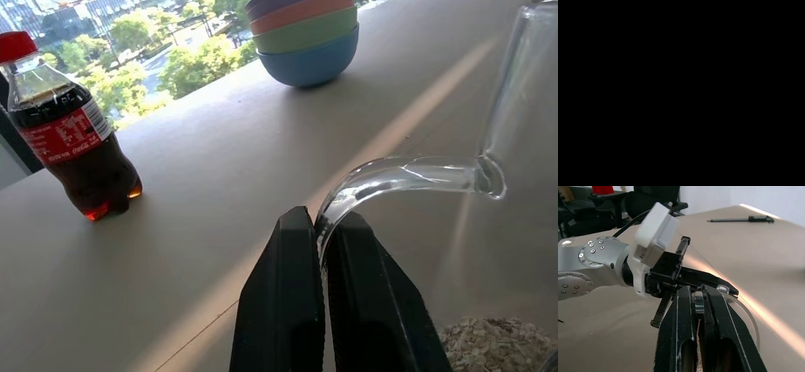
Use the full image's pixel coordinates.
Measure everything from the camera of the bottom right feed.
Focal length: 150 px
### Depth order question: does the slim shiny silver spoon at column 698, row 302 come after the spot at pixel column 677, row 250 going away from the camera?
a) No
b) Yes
a)

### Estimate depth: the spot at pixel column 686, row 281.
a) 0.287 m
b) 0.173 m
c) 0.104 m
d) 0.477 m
b)

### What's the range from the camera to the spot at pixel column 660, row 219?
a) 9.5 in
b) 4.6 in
b)

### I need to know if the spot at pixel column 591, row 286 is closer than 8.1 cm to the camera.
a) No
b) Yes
a)

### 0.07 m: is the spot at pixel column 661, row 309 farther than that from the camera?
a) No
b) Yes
b)

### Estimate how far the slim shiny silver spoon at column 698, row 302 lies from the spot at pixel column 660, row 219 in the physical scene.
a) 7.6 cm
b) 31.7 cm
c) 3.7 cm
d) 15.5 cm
a)

